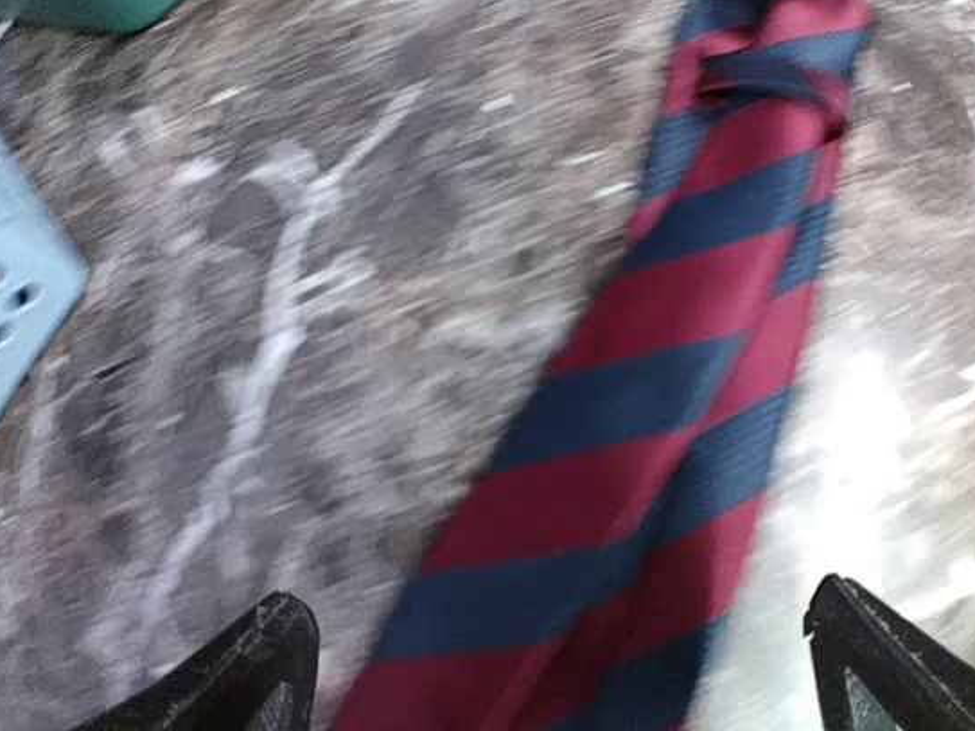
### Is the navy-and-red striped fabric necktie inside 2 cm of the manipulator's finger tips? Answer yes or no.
No

